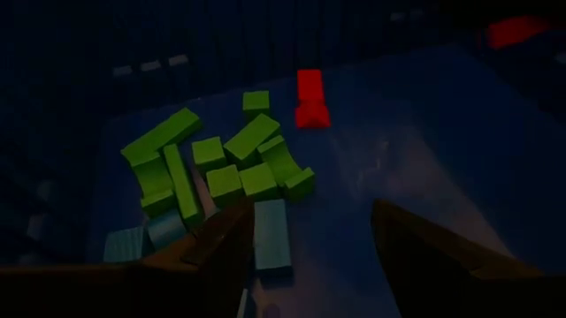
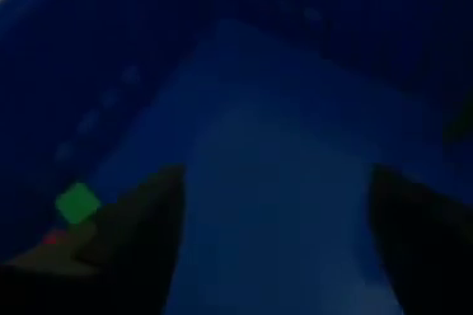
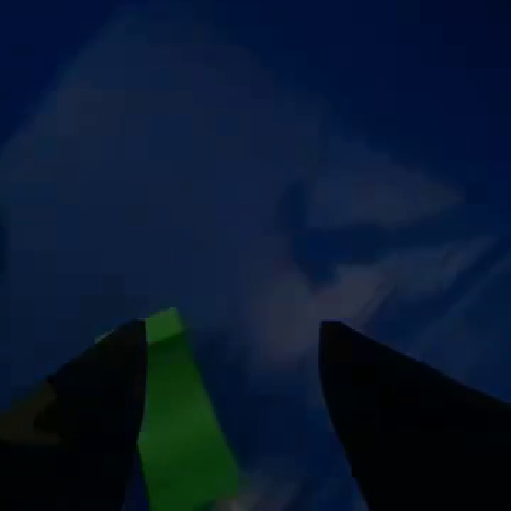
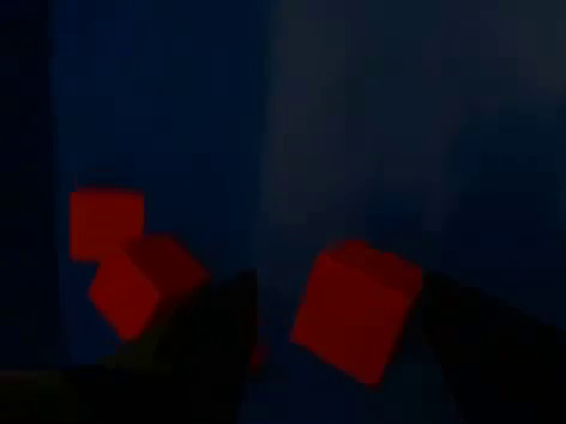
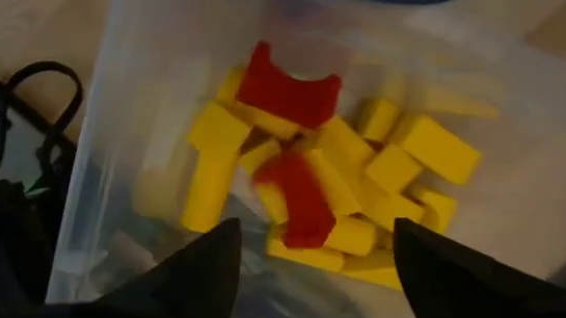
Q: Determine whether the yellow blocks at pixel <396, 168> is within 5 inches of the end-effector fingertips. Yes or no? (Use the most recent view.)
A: no
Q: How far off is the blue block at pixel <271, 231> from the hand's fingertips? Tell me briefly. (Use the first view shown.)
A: Distance is 5.4 inches.
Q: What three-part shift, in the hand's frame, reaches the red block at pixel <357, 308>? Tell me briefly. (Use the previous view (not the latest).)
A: 0.1 inches right, 0.1 inches down and 0.2 inches back.
